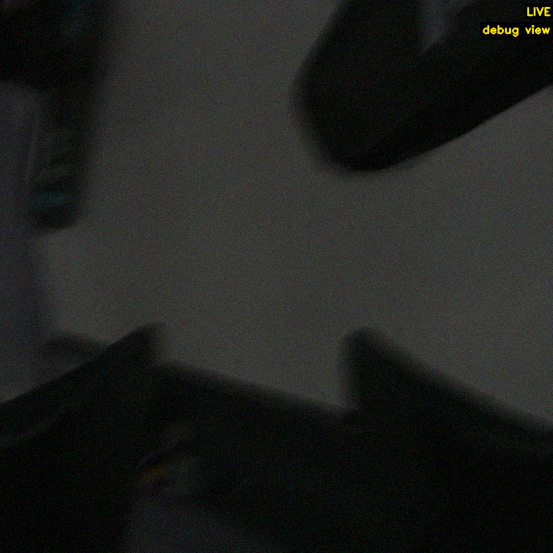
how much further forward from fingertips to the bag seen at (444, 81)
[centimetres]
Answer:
20.3 cm.
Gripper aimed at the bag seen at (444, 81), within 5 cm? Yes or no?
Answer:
No.
